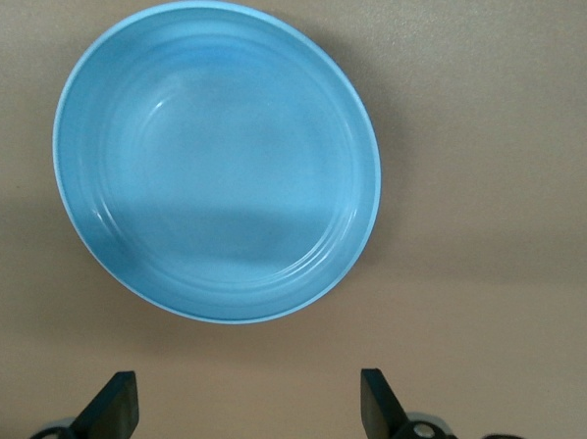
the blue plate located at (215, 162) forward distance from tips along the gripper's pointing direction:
8.8 centimeters.
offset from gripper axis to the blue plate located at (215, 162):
Left: 2.6 centimeters, then up: 9.7 centimeters.
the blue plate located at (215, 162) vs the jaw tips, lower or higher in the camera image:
Higher.
